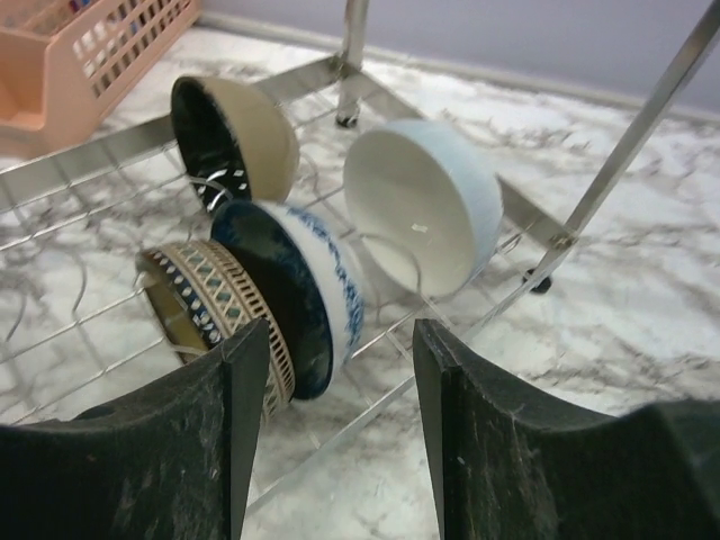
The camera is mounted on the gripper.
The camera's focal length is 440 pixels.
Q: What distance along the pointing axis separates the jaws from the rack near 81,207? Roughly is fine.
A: Roughly 211 mm.
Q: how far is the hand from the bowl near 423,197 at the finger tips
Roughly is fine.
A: Roughly 147 mm.
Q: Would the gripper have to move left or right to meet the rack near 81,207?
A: Easy: left.
